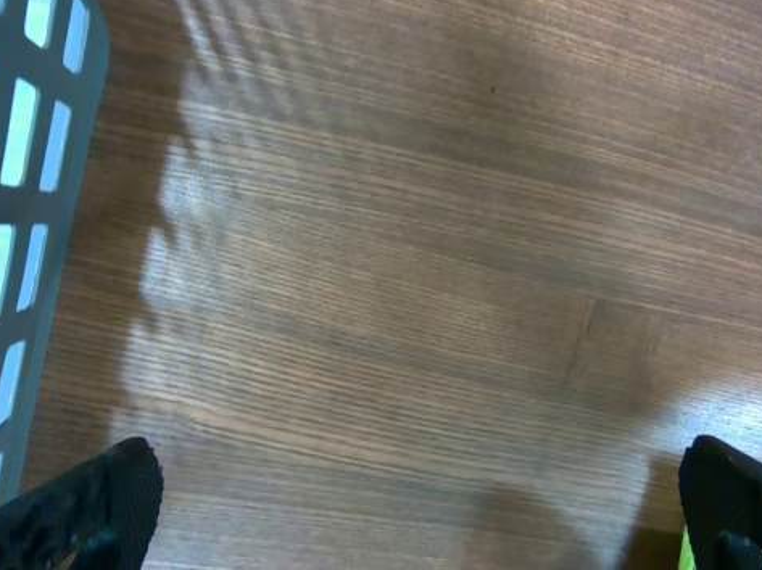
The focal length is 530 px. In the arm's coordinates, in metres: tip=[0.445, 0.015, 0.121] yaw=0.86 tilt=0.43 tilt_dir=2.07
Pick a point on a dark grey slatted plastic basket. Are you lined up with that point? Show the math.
Dark grey slatted plastic basket: at (8, 52)
Where the gripper would land: (372, 342)
Offset right in the picture: about -0.099 m
Offset up in the picture: about 0.089 m
Picture right, in the arm's axes = (cos(yaw), sin(yaw)) = (cos(0.86), sin(0.86)) = (0.652, 0.758)
Picture up, in the arm's axes = (-sin(yaw), cos(yaw)) = (-0.758, 0.652)
Move = offset right * picture right + offset up * picture up = -0.099 * (0.652, 0.758) + 0.089 * (-0.758, 0.652) = (-0.132, -0.017) m
Goal = tip + move = (0.445, 0.015) + (-0.132, -0.017) = (0.313, -0.002) m
Distance to move = sqrt((-0.132)^2 + (-0.017)^2) = 0.133 m
Lined up (within 0.02 m)? 0.133 >= 0.02, so no
